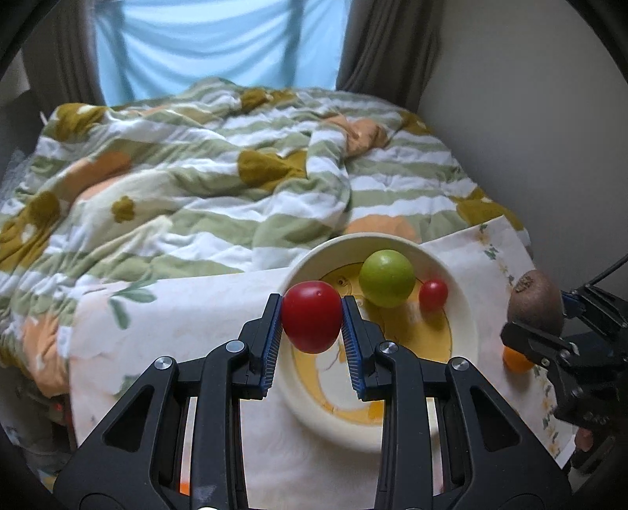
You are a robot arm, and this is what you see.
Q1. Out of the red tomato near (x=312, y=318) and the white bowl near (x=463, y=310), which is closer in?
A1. the red tomato

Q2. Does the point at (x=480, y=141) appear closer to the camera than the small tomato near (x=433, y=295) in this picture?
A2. No

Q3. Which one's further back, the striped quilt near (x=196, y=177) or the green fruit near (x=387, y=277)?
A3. I'd go with the striped quilt.

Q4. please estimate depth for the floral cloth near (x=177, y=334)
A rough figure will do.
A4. About 18 cm.

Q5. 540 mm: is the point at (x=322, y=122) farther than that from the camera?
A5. Yes

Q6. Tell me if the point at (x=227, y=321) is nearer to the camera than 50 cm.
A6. Yes

